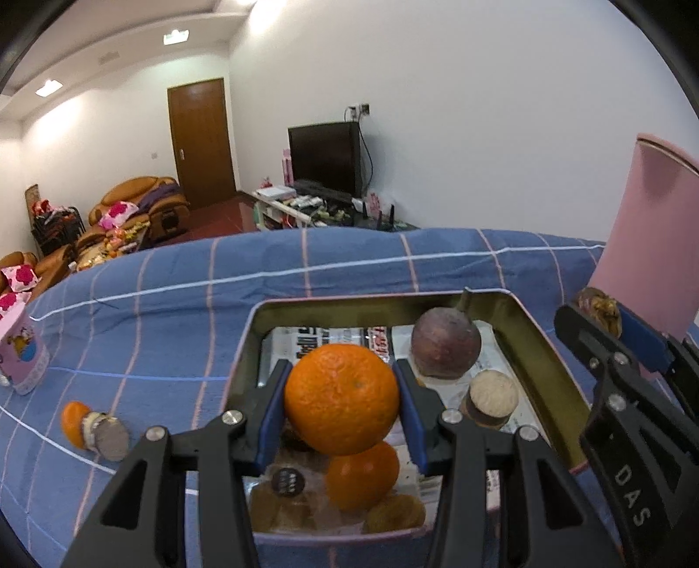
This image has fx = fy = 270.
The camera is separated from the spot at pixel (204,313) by 21.6 centimeters.
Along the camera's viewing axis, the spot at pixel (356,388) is 8.9 centimeters out.
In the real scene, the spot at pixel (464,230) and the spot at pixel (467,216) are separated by 95.2 centimeters, point to point.
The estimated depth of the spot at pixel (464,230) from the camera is 24.7 centimeters.
